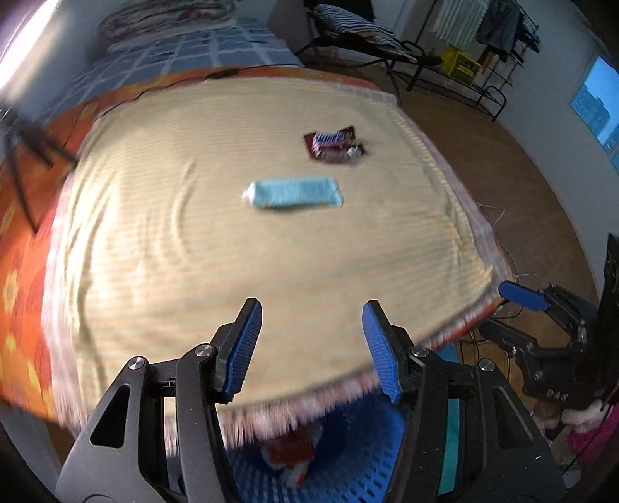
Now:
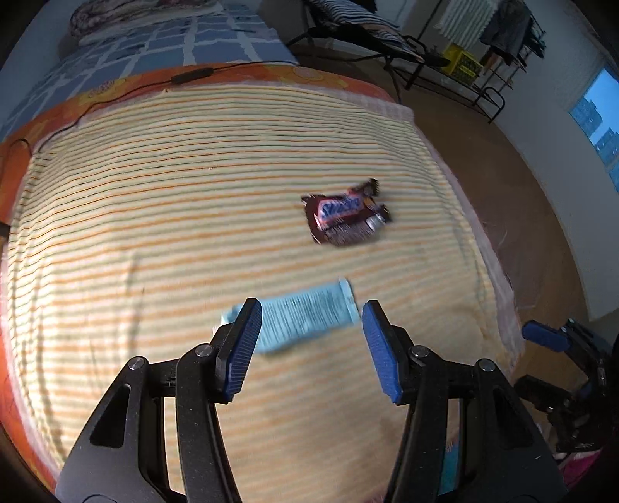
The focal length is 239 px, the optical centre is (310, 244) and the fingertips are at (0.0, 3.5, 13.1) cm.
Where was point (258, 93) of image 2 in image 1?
[274, 83]
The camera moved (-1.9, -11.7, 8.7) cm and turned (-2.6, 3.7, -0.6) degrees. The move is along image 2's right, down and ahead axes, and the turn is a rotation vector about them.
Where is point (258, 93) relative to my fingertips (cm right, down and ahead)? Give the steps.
Same point in image 1: (274, 83)
Lens distortion: too large to triangulate
Depth by eye ≈ 25.5 cm
Right of the camera ≈ -6.6 cm
Down from the camera ≈ -19.3 cm
From the fingertips = (right, down, depth) − fingertips = (-6.6, -19.3, 25.5) − (0.0, 3.5, 13.1) = (-6.6, -22.8, 12.4) cm
Would closing now pinch that exact spot? no
